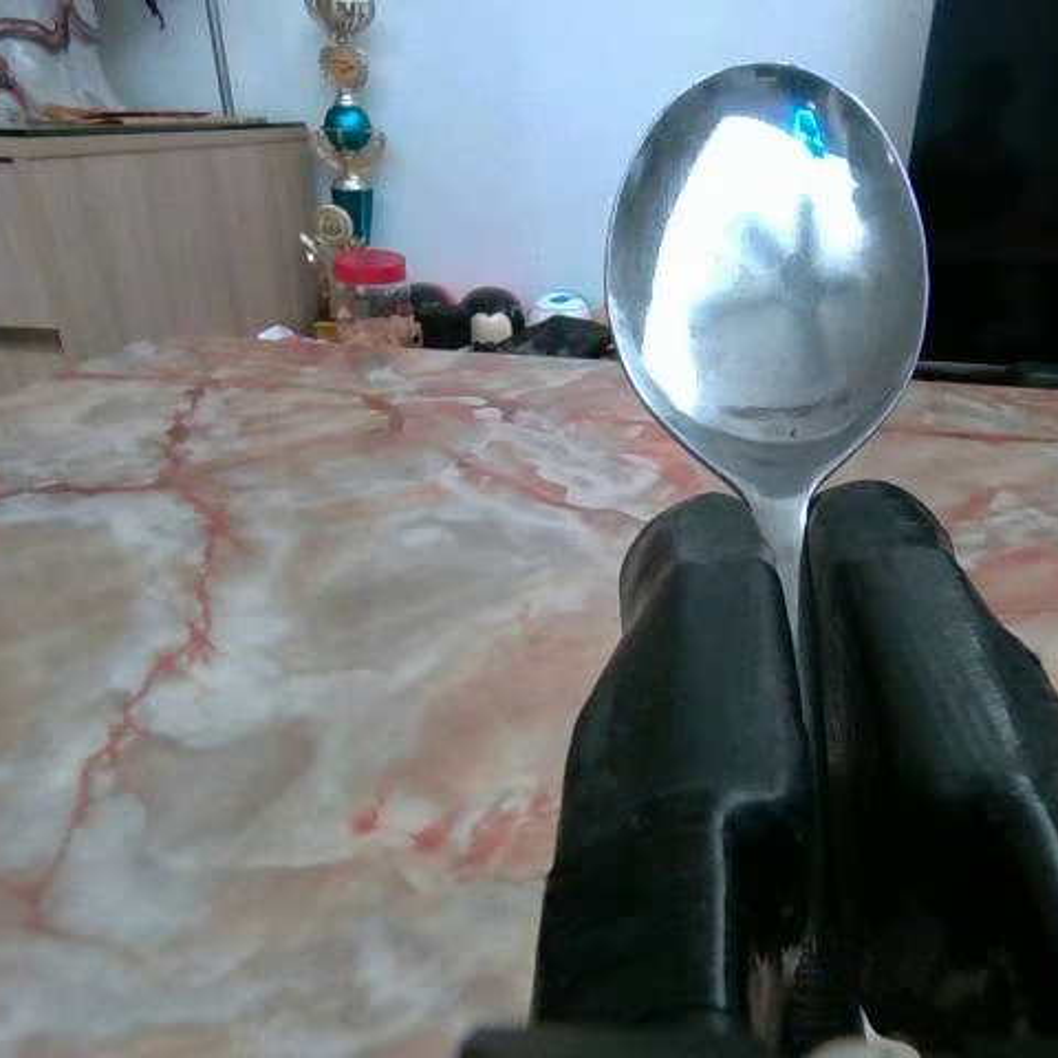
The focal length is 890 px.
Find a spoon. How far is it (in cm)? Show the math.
Pixel: (765, 265)
Opposite edges: (607, 263), (901, 395)
Span in pixels = √((901 - 607)² + (395 - 263)²) = 322 px
Physical span ≈ 4.0 cm
Distance = focal length × physical span / span in pixels = 890 × 4.0 / 322 = 11.1 cm
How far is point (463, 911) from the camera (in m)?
0.25
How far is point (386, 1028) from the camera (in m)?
0.22
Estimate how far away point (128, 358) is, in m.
0.78
